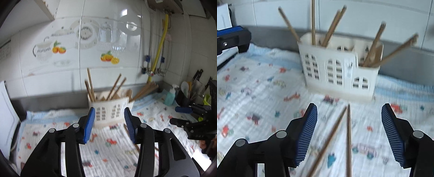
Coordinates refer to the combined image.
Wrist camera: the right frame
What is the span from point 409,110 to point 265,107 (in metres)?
0.377

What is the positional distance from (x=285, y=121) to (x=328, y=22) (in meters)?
0.318

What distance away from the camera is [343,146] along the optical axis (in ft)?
0.929

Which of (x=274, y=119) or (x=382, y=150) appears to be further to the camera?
(x=274, y=119)

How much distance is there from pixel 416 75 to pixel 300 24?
429 millimetres

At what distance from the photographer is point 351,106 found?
1.185 feet

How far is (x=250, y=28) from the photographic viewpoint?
1.900ft

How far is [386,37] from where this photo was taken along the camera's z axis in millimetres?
382

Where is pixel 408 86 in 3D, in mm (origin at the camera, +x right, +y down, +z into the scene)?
(250, 1, 394)

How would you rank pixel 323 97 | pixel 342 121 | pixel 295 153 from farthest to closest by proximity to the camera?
pixel 323 97
pixel 342 121
pixel 295 153

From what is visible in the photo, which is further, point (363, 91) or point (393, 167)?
point (363, 91)

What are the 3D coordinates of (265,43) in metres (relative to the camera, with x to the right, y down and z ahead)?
(-0.265, -0.184, 0.578)

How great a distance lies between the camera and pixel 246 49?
0.629 m

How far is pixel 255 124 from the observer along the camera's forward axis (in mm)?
332

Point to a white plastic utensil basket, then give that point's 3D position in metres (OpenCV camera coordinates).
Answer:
(330, 65), at (0.010, -0.051, 0.324)

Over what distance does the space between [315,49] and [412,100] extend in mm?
291

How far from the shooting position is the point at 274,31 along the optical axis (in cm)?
51.8

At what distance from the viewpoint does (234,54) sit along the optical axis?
0.606 meters

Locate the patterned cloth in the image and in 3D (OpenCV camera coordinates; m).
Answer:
[265,98], at (-0.172, 0.032, 0.396)
